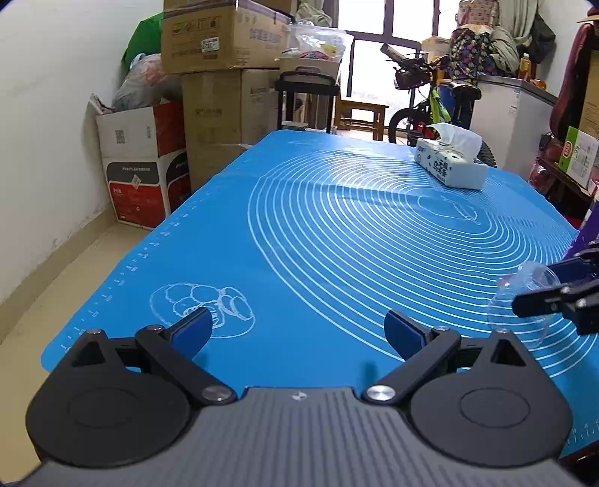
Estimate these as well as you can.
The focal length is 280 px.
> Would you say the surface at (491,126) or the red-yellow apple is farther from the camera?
There isn't a red-yellow apple in this view.
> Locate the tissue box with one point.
(449,165)
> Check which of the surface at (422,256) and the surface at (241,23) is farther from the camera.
The surface at (241,23)
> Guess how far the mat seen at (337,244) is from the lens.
25.6 cm
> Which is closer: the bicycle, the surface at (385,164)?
The surface at (385,164)
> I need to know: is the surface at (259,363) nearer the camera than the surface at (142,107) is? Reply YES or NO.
YES
